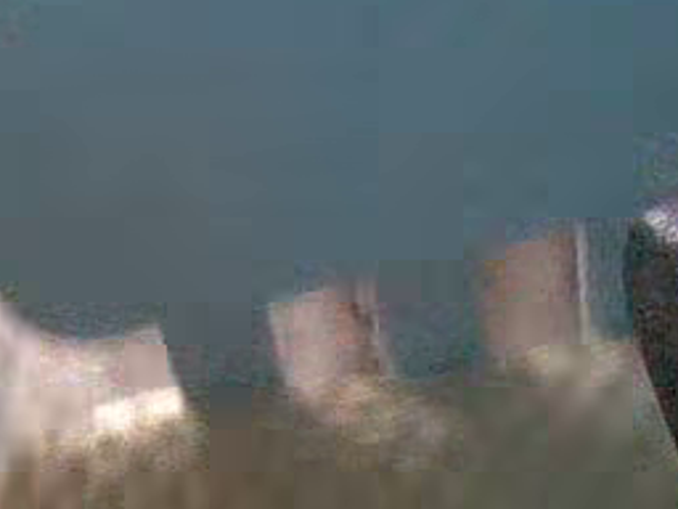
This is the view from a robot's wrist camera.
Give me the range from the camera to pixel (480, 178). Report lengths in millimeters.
The camera is 430 millimeters from pixel (480, 178).
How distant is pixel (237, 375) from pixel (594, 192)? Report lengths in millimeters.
Just about 167 millimeters.
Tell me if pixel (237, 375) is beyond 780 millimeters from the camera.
No
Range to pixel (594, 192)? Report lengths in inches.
Close to 17.6 inches.
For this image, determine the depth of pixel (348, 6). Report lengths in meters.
Estimated at 0.371 meters.
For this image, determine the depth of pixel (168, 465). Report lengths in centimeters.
44.9 centimeters or so.
